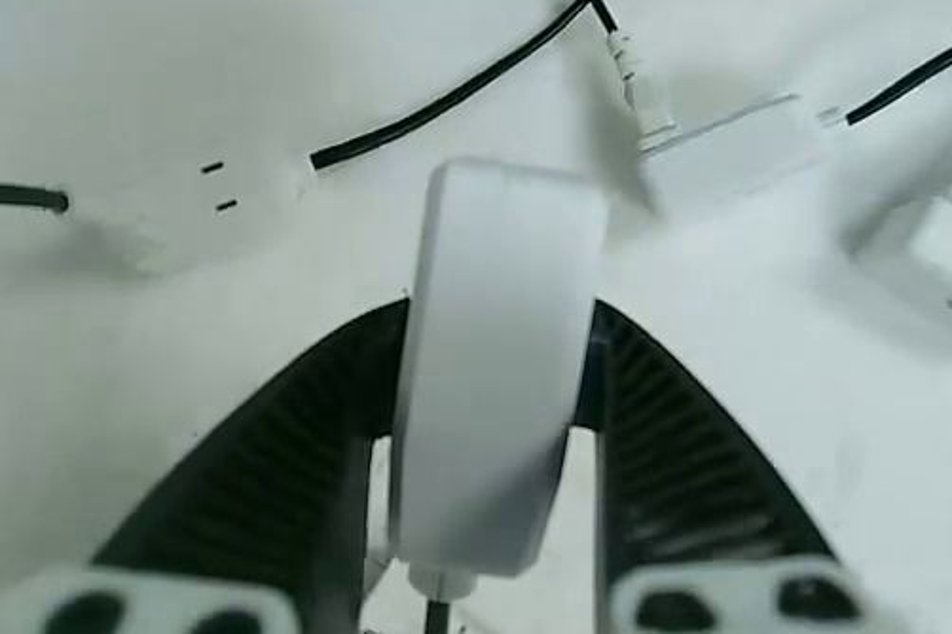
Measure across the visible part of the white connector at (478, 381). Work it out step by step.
True size: about 2.4 cm
Edges: (401, 370), (577, 397)
Size in the image = sqrt((577 - 401)^2 + (397 - 370)^2) = 178 px
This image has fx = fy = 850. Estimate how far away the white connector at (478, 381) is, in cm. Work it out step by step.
Depth = focal length * true size / size in the image = 850 * 2.4 / 178 = 11.5 cm
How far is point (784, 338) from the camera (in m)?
0.257
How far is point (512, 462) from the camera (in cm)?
11.6
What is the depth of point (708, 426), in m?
0.103
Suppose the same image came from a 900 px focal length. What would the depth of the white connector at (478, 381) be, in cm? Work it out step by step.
Depth = focal length * true size / size in the image = 900 * 2.4 / 178 = 12.1 cm
